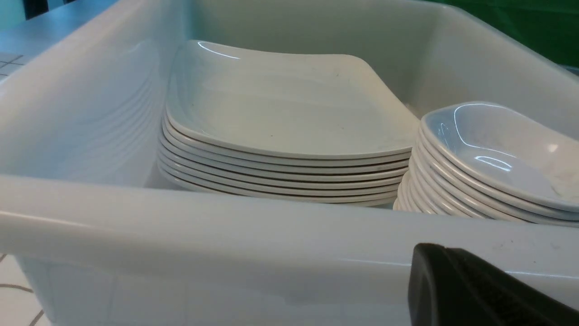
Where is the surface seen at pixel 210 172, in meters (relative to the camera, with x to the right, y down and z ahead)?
(-0.064, 0.004, 0.319)

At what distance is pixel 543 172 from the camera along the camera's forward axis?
0.30m

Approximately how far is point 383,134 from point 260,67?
18.5 centimetres

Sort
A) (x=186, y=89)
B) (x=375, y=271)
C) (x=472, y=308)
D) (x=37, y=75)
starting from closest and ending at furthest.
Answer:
(x=472, y=308) → (x=375, y=271) → (x=37, y=75) → (x=186, y=89)

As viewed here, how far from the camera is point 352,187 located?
1.082ft

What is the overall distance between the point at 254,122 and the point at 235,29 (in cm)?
22.1

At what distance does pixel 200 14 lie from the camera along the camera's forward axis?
20.70 inches

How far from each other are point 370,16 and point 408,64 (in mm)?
86

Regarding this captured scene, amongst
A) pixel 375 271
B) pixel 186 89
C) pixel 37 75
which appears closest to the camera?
pixel 375 271

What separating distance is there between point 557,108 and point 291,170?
22.3 centimetres

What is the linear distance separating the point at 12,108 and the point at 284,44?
0.41 meters

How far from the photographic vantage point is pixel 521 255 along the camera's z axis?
0.14 metres

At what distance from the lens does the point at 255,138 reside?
1.158 ft

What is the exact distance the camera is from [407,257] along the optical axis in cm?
13.1

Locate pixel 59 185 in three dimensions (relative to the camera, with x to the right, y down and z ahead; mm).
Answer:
(-83, 6, 146)

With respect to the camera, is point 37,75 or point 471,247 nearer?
point 471,247

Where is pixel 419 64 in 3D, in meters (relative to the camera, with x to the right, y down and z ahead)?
(0.176, -0.143, 0.564)

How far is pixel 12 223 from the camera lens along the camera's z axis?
0.438 feet

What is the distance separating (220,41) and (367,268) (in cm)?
48.2

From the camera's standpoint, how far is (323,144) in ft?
1.17

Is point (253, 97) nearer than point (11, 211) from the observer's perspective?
No

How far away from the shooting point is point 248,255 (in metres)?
0.13

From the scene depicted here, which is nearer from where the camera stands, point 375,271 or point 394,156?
point 375,271
